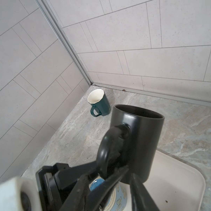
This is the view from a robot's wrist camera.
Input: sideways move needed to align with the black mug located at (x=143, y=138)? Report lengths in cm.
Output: Something like 4.6 cm right.
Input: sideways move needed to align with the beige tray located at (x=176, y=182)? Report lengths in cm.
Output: Something like 20.2 cm right.
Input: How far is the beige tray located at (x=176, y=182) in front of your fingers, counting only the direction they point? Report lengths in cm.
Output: 16.0 cm from the fingertips.
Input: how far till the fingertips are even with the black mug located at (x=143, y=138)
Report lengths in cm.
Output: 6.0 cm from the fingertips.
